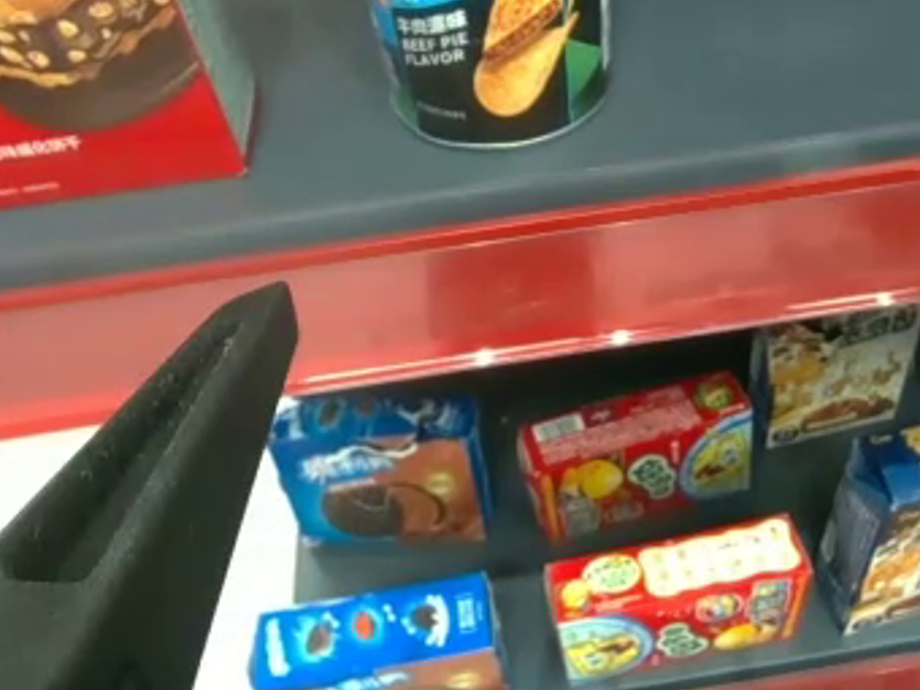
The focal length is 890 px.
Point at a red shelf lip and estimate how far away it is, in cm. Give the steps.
Pixel: (596, 255)
Edges: (600, 210), (620, 341)
Apparent span = sqrt((620 - 600)**2 + (341 - 210)**2) = 133 px
True span ~ 3.8 cm
Distance from the camera = focal length * true span / apparent span = 890 * 3.8 / 133 = 25.4 cm
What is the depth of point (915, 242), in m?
0.24
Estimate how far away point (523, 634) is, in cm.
57.8
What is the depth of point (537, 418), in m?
0.62
